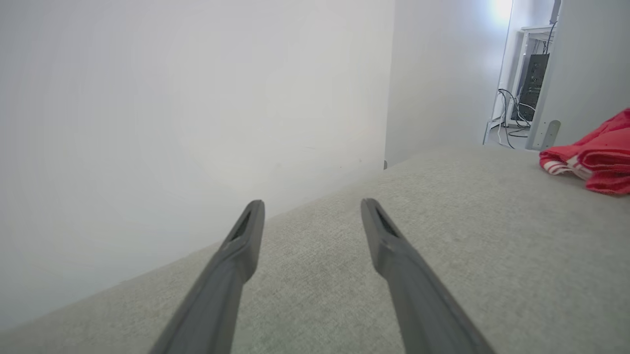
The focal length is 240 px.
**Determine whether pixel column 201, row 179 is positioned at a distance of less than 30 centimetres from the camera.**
No.

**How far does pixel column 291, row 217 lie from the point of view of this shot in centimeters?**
27.8

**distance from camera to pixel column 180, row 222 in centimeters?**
36.2

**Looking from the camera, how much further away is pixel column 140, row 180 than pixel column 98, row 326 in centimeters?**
15.4

